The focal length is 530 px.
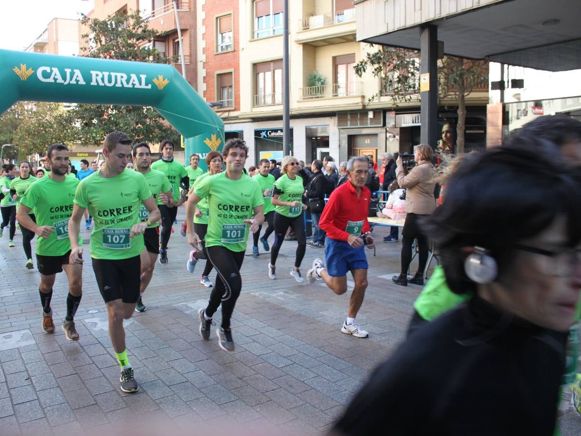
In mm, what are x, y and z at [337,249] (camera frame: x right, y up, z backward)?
(478, -320, -5429)

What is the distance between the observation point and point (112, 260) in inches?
175

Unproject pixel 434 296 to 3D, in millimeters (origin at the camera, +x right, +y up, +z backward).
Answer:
(534, -293, -1978)

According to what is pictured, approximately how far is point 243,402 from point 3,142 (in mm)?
63262

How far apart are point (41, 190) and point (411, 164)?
8484mm

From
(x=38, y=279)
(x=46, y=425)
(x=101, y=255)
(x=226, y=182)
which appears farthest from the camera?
(x=38, y=279)

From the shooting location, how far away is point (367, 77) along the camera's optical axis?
80.2 ft

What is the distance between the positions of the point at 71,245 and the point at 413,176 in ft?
15.1

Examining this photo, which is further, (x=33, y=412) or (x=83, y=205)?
(x=83, y=205)

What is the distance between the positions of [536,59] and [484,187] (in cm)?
1183

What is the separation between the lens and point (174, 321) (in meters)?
6.01

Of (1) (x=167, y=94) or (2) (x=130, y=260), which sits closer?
(2) (x=130, y=260)

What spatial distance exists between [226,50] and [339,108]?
345 inches

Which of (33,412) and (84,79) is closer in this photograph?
(33,412)

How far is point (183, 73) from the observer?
1130 inches

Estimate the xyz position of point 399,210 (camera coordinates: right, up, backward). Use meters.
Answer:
(2.07, 0.15, -10.09)

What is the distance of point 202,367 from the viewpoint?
4607mm

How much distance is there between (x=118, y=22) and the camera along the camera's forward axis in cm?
2806

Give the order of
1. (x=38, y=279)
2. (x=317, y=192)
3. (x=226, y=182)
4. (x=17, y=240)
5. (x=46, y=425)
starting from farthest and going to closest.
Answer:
(x=17, y=240) > (x=317, y=192) > (x=38, y=279) > (x=226, y=182) > (x=46, y=425)

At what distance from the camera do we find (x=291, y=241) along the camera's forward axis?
41.3ft

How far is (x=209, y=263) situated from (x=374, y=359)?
3459 millimetres

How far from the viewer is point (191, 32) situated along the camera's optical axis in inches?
1247

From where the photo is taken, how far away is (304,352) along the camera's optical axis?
495cm
